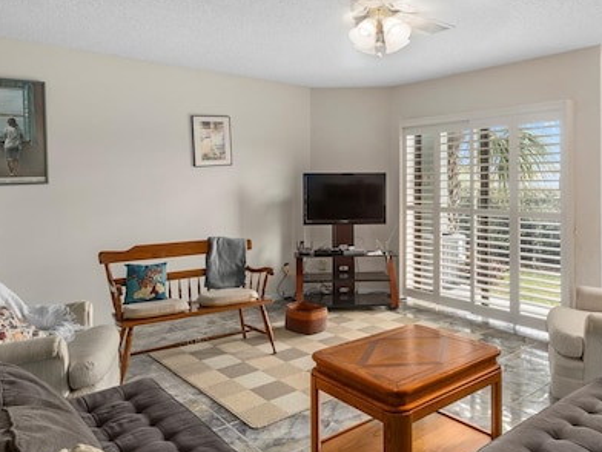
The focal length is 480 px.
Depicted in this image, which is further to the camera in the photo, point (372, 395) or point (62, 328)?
point (62, 328)

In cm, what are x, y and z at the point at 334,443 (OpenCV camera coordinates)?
(17, 103, 238)

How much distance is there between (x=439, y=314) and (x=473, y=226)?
0.96 meters

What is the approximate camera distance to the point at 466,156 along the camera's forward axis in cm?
458

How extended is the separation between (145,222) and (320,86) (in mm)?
2444

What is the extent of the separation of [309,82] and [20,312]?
3.49 meters

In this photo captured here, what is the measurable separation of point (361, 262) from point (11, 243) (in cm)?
341

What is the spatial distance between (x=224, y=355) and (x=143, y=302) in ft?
2.38

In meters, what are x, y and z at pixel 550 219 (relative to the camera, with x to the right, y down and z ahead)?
(2.12, -0.06, 3.95)

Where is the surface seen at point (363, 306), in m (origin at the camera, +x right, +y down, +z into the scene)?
(0.66, 0.83, 5.05)

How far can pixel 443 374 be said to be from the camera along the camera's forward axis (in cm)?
210

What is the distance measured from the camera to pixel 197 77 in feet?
15.7

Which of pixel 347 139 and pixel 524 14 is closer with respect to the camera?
pixel 524 14

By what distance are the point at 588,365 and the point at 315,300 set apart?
2.92 metres

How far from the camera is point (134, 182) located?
4.52 metres

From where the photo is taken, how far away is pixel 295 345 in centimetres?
398

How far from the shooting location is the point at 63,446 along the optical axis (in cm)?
117

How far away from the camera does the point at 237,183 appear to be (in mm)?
5162

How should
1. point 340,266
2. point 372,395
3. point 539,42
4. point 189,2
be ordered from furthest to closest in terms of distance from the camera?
point 340,266, point 539,42, point 189,2, point 372,395

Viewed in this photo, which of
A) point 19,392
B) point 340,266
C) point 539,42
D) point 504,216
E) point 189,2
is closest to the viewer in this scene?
point 19,392

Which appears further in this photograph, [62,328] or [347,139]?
[347,139]

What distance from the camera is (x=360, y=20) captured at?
2540 mm

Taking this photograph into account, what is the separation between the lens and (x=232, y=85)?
503cm
